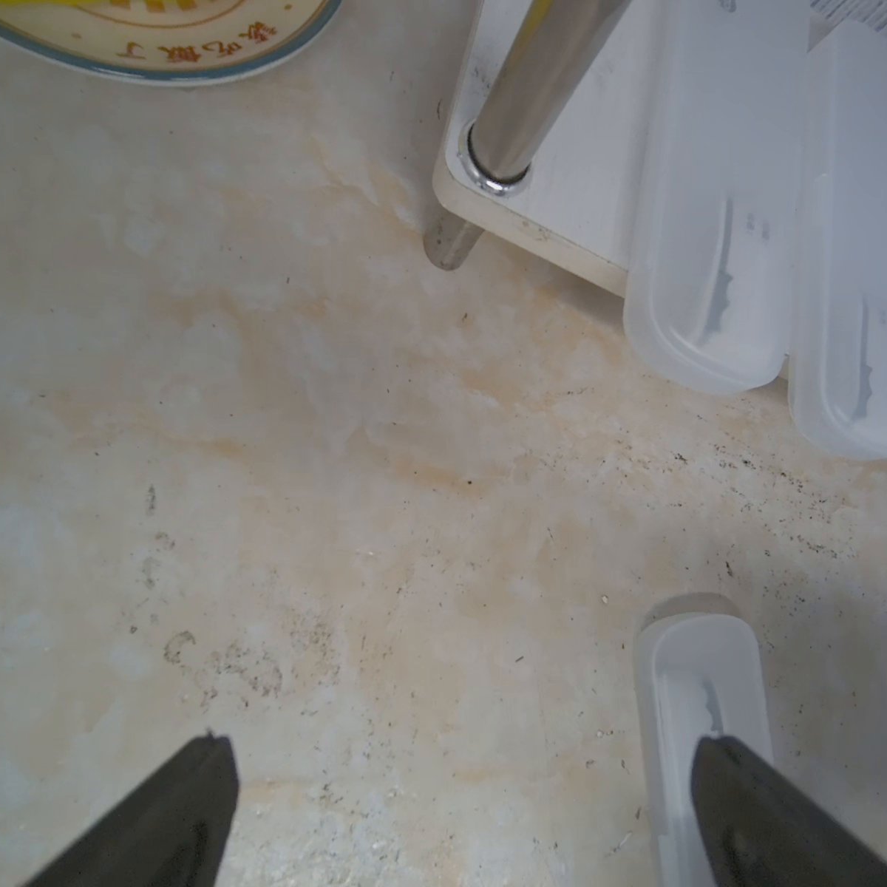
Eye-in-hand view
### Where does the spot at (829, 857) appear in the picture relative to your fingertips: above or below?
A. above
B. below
B

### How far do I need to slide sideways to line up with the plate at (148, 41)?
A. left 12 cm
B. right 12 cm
A

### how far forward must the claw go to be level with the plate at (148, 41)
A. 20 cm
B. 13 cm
A

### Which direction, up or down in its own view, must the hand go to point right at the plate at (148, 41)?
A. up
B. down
A

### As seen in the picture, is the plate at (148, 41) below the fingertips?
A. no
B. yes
A

